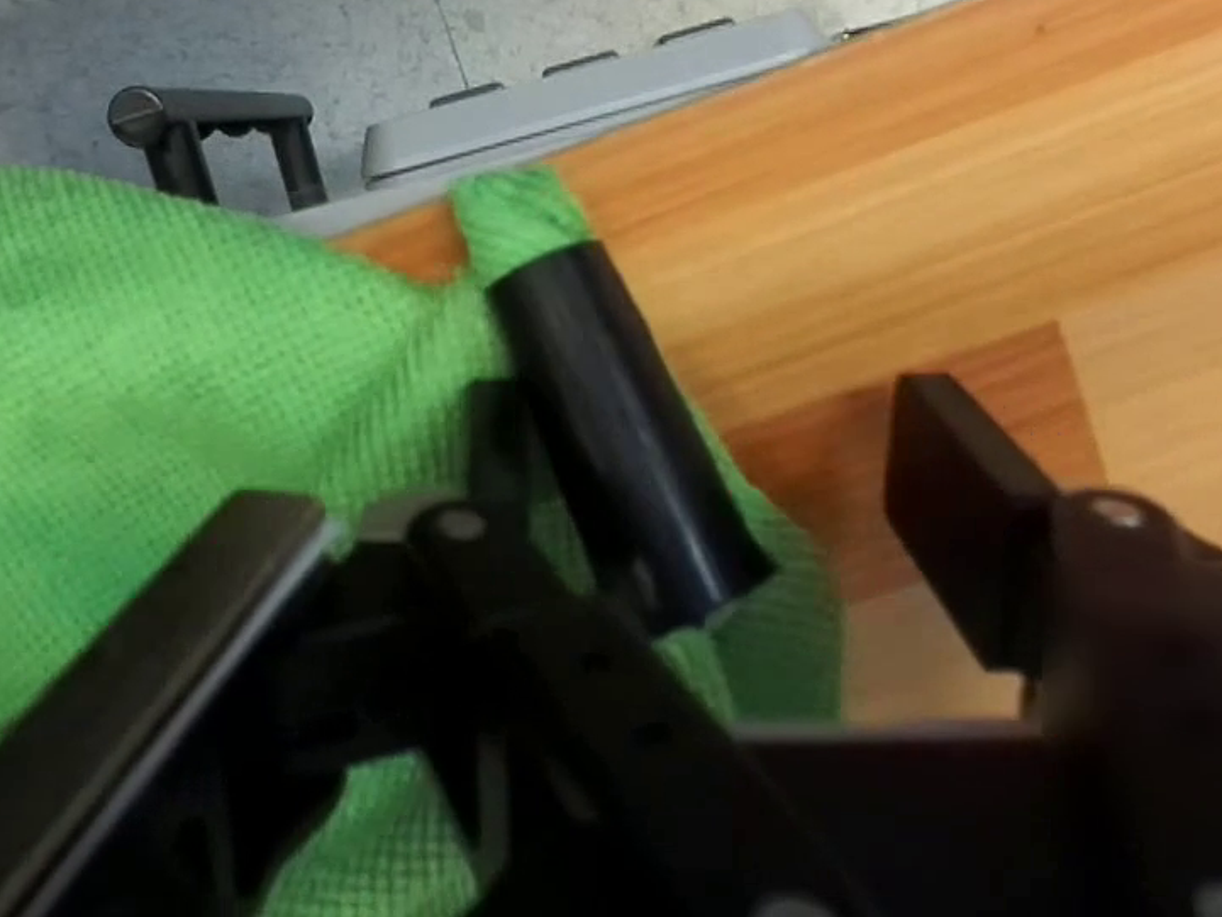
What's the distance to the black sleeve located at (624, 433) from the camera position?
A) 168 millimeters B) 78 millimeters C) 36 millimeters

A

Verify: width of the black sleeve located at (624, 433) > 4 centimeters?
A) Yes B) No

B

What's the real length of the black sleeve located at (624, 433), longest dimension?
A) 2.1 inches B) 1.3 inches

A

